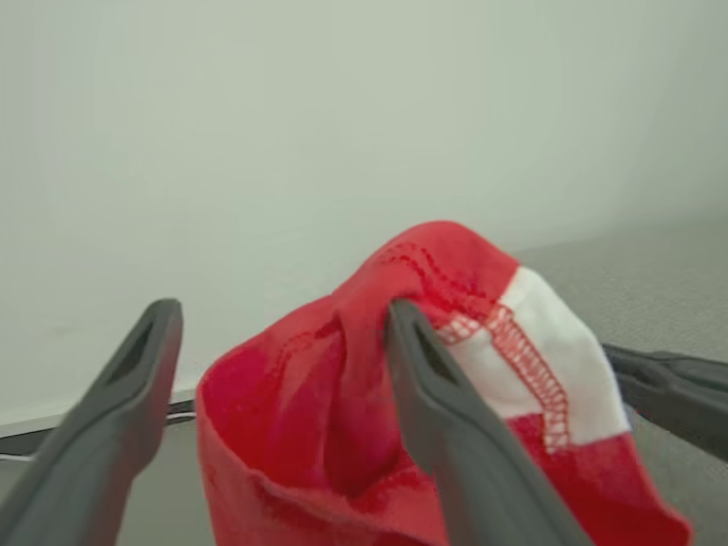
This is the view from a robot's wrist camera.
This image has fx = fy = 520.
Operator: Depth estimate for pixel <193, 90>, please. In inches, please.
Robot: 20
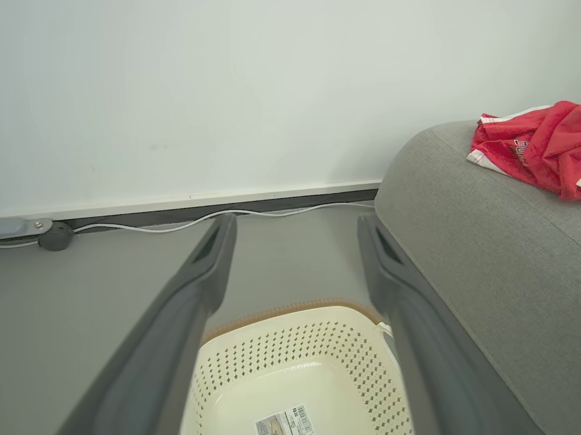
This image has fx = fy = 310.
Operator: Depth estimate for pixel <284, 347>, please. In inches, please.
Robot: 18
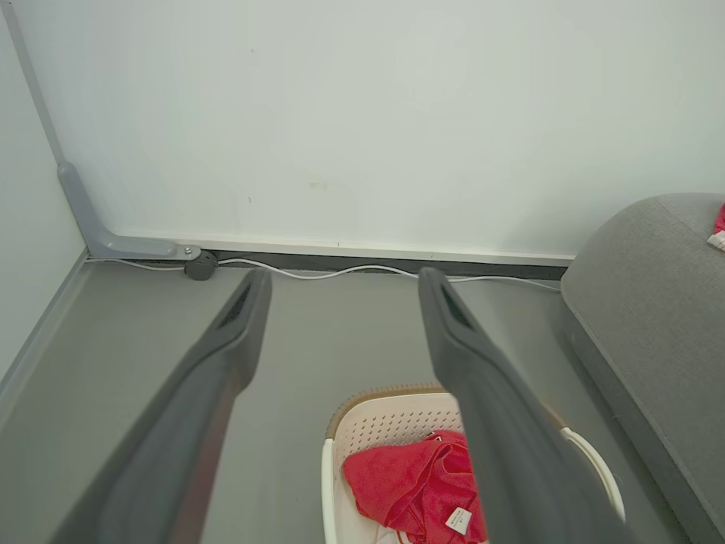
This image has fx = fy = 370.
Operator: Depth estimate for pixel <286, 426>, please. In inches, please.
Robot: 19
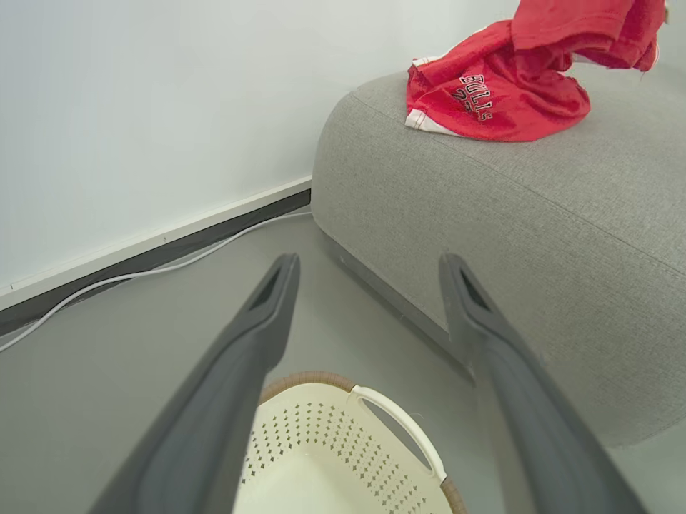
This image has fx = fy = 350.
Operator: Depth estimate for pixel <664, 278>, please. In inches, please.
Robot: 10
